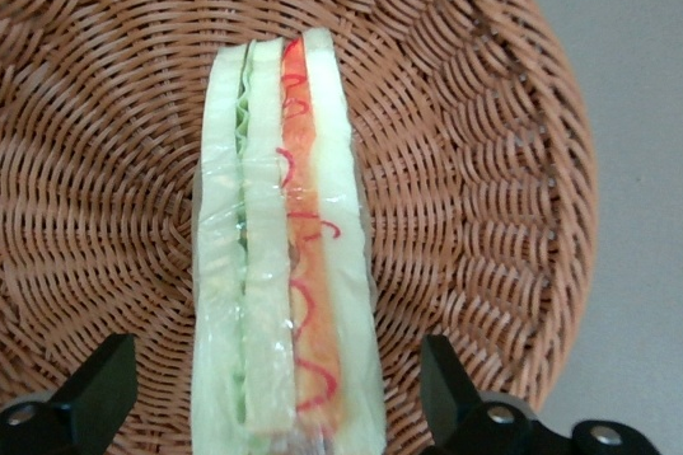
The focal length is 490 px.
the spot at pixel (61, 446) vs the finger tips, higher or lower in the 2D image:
lower
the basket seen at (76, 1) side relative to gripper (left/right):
left
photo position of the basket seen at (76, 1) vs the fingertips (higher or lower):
higher
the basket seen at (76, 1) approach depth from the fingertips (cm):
6.1
